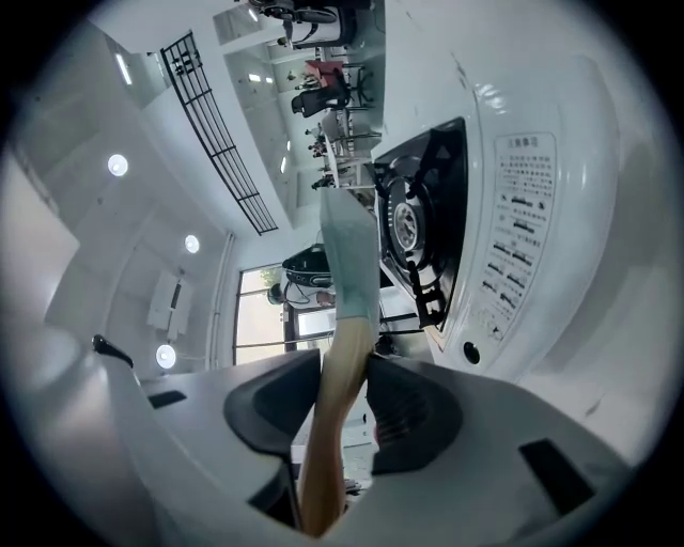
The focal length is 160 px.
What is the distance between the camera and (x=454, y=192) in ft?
0.385

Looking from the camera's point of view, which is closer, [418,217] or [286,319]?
[418,217]

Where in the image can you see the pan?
(347,251)

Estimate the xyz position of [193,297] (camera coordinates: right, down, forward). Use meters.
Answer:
(-4.621, 0.852, 3.905)

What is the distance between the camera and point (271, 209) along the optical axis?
5.201m

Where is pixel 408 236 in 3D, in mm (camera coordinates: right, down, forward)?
(95, -49, 221)

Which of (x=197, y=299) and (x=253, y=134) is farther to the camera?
(x=197, y=299)

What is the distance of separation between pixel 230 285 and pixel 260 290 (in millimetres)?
1171

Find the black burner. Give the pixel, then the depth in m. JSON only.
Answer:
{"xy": [408, 231], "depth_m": 0.219}

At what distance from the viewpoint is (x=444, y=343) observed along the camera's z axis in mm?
174

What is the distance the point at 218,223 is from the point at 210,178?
193.2 centimetres

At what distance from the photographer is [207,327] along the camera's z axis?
12.741ft

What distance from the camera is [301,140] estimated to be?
558.2 cm

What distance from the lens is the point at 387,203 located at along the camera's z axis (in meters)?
0.262

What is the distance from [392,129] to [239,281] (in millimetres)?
6672

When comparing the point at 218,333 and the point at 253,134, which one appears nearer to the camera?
the point at 253,134

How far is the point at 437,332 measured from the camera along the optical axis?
0.187m

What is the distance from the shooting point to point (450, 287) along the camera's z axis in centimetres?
15.2

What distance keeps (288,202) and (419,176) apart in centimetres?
652.0
